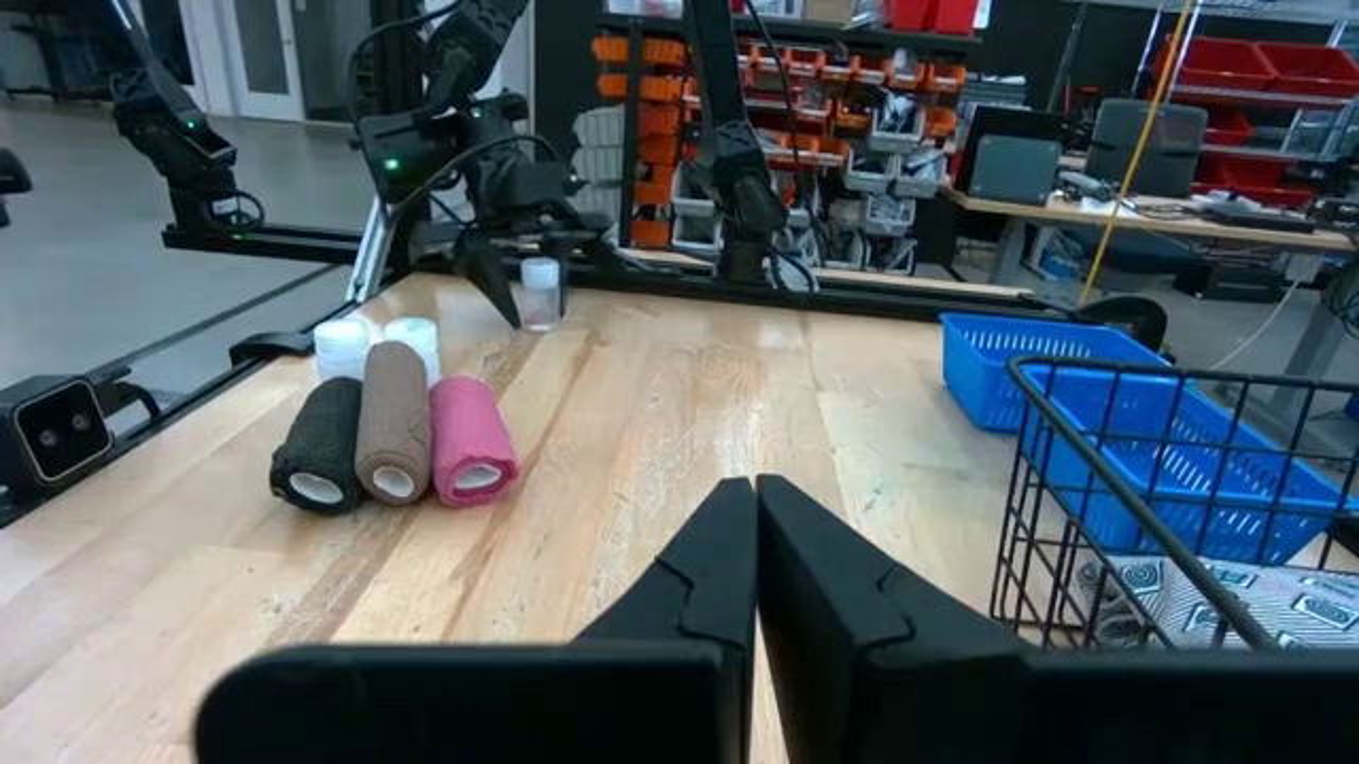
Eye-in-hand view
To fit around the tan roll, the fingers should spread 0.036 m.
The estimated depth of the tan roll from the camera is 0.373 m.
